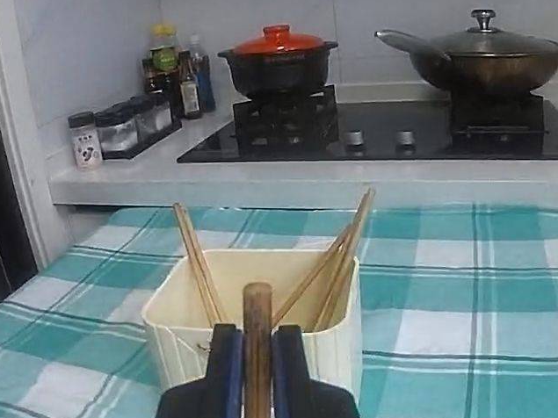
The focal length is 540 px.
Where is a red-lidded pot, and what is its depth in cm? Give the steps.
Pixel: (285, 61)
Edge pixels: (229, 65), (328, 55)
Span in pixels = √((328 - 229)² + (65 - 55)²) = 100 px
True span ≈ 20.4 cm
Depth = focal length × true span / span in pixels = 540 × 20.4 / 100 = 110.2 cm
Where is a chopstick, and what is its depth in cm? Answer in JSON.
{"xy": [192, 248], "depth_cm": 50.0}
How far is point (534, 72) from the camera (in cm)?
85.2
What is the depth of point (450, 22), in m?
1.199
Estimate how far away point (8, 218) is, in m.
1.012
